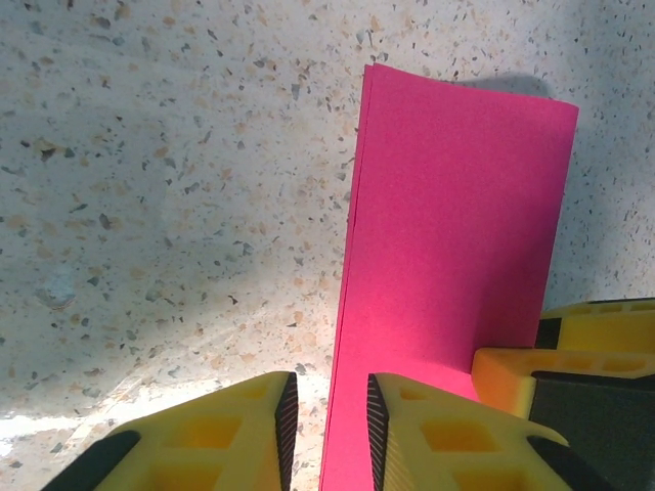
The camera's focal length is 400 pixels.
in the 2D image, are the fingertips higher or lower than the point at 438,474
higher
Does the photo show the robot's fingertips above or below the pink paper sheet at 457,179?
below
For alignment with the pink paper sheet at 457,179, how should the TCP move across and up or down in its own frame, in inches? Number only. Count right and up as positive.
[1.7, 1.2]
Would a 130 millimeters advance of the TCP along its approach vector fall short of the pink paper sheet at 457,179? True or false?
false
